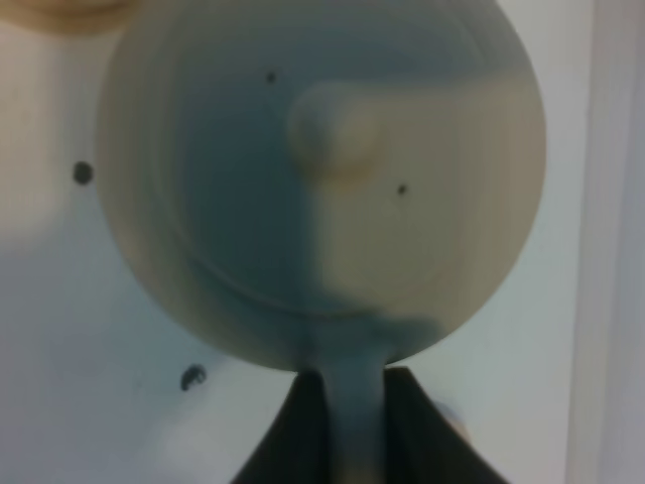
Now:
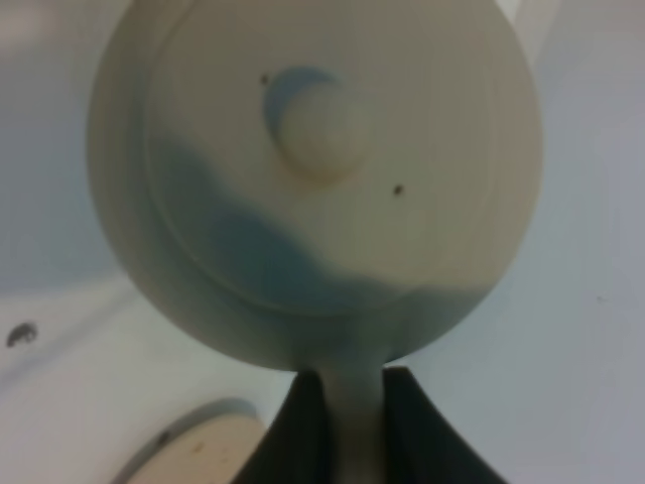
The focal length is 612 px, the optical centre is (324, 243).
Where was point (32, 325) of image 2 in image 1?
[200, 366]
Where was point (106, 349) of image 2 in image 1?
[274, 376]
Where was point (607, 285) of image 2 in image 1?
out of view
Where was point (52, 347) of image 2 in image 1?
[224, 383]
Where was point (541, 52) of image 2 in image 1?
out of view
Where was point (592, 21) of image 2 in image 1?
out of view
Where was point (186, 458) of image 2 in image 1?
hidden
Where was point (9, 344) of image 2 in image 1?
[184, 387]
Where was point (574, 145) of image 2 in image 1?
out of view
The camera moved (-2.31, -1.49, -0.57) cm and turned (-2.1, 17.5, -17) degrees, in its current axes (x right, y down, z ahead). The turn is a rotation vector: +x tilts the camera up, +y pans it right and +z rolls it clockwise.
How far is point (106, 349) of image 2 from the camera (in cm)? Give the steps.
In image 1: (274, 376)
Lens distortion: small
With the camera's turn undone = (274, 376) rotated by (2.1, -17.5, 17) degrees = (41, 312)
Disparity in x = 41 - 106 = -65 px
Pixels from centre = 41 - 324 = -283 px
Depth = (focal length * move right - pixels from centre * move ahead) / disparity = (612 * (-2.31) - (-283) * (-0.57)) / (-65) = (-1413.72 - 161.31) / (-65) = -1575.03 / (-65) = 24.2 cm
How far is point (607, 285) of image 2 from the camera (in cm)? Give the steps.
In image 1: out of view, so can't triangulate
Depth by eye ~ 37.3 cm
